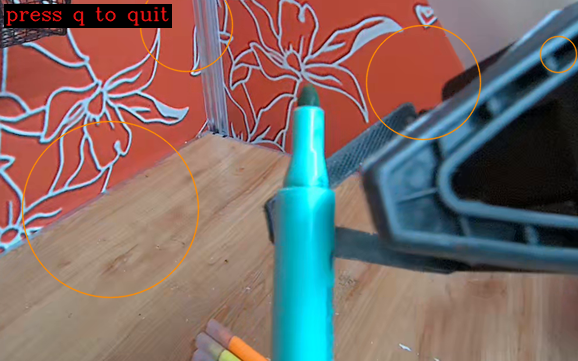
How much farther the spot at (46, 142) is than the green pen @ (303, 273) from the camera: 20.3 inches.
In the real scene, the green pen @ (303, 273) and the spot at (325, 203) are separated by 0.6 inches, point to point.
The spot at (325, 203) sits 3.6 inches from the camera.
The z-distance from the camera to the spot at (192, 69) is 32.8 inches.
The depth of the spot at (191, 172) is 28.6 inches.
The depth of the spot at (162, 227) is 23.4 inches.
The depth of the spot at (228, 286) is 19.4 inches.
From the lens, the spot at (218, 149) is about 31.5 inches away.
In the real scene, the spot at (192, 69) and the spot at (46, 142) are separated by 12.9 inches, point to point.
